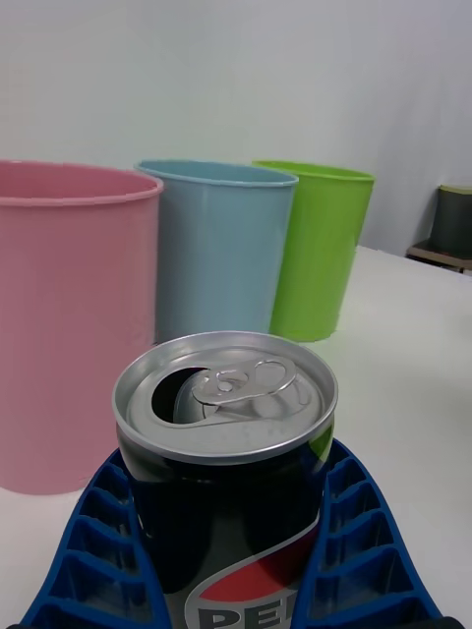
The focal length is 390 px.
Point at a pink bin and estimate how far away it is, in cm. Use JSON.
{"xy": [78, 269], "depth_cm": 22.1}
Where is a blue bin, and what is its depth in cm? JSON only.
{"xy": [221, 246], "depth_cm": 34.6}
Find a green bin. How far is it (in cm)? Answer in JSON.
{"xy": [326, 219], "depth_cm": 45.9}
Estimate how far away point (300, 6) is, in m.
0.601
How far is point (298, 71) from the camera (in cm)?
65.1
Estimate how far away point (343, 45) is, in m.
0.720
